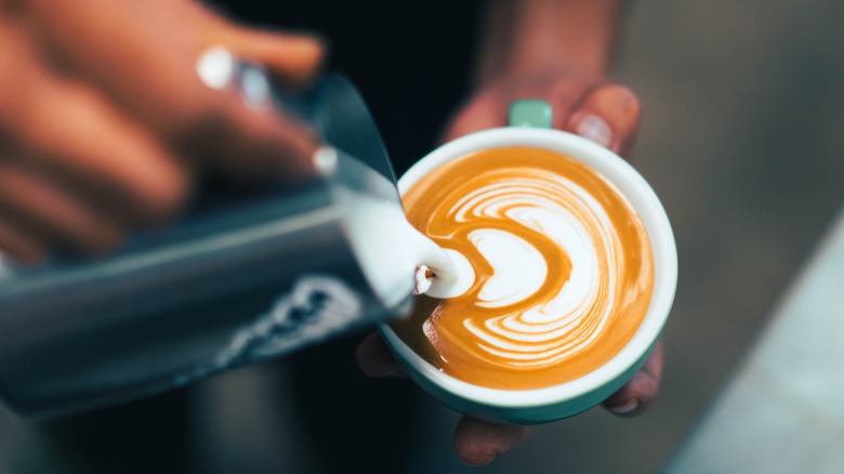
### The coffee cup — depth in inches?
Approximately 15.5 in.

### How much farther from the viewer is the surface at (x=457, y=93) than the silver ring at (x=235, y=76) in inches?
Approximately 12.6 in.

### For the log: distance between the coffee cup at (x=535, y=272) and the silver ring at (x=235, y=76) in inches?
Approximately 6.5 in.

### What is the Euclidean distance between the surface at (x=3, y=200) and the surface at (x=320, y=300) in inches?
Approximately 3.6 in.

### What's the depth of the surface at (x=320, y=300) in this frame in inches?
Approximately 12.4 in.

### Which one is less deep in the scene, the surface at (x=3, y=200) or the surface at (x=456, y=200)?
The surface at (x=3, y=200).

